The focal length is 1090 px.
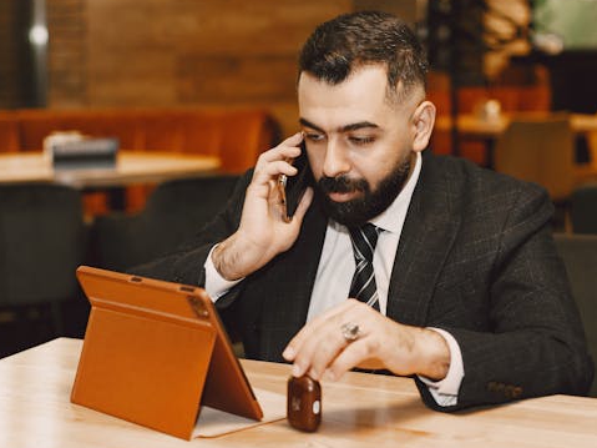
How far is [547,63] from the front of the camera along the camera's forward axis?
1179cm

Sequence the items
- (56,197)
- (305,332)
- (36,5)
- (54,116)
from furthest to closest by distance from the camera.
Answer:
(36,5), (54,116), (56,197), (305,332)

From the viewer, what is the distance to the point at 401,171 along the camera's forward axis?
1966 mm

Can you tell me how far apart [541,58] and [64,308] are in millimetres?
7743

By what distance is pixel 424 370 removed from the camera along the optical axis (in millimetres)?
1535

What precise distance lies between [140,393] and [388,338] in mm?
349

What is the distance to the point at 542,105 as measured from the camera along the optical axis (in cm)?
1061

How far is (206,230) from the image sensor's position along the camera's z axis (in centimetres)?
225

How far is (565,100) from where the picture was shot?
1152 centimetres

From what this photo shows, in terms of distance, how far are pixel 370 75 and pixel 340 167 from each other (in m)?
0.17

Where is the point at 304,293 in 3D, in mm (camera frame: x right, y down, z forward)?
(12, 131, 2046)

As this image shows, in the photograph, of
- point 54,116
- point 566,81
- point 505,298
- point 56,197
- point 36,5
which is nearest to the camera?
point 505,298

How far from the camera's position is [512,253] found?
1901 mm

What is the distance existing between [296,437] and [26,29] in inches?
288

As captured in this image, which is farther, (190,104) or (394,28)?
(190,104)

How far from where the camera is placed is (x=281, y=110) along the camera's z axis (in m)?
7.45

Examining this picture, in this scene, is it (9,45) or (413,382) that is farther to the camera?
(9,45)

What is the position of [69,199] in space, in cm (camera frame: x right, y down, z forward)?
(-90, -10, 427)

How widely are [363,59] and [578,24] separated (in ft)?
40.5

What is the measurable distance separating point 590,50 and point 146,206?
8430 millimetres

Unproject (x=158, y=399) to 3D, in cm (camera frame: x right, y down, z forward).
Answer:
(-19, 24, 147)

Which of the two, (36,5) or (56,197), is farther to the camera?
(36,5)

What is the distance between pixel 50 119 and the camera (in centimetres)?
693
